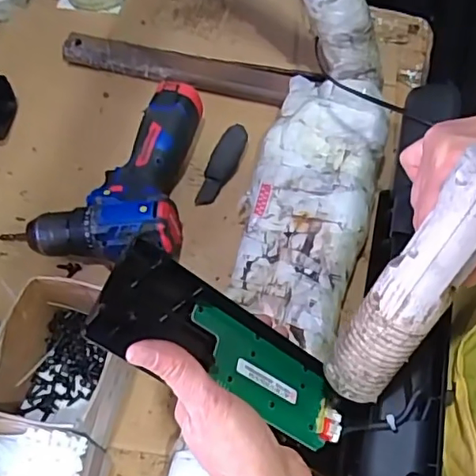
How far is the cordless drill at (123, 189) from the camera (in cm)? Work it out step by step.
Edges: (33, 251), (199, 93)
True span across the line of sight ~ 23.8 cm
Span in the image = sqrt((199 - 33)**2 + (251 - 93)**2) = 229 px
Focal length ~ 560 px
Depth = focal length * true span / span in the image = 560 * 23.8 / 229 = 58.2 cm
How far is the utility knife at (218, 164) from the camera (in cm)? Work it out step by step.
Edges: (239, 124), (206, 205)
True span across the line of sight ~ 9.5 cm
Span in the image = sqrt((239 - 206)**2 + (205 - 124)**2) = 87 px
Depth = focal length * true span / span in the image = 560 * 9.5 / 87 = 61.1 cm
